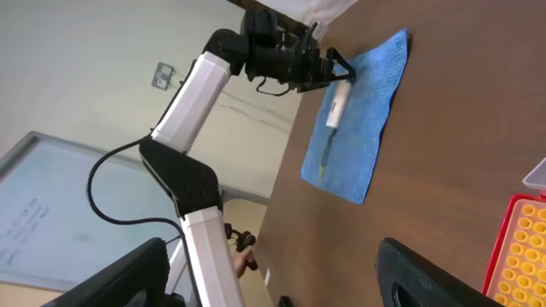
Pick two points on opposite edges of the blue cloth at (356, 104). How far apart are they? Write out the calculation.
Real size: about 30.3 cm
Edge pixels: (330, 192), (373, 49)
Size in pixels = sqrt((373 - 330)^2 + (192 - 49)^2) = 149 px
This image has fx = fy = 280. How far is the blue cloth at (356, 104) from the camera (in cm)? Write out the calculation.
Distance from the camera = focal length * real size / size in pixels = 280 * 30.3 / 149 = 56.9 cm
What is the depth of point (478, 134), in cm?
30.1
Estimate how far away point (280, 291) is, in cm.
65.9
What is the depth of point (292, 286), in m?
0.609
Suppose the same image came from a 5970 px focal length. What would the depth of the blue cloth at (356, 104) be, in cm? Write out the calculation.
Distance from the camera = focal length * real size / size in pixels = 5970 * 30.3 / 149 = 1214.0 cm
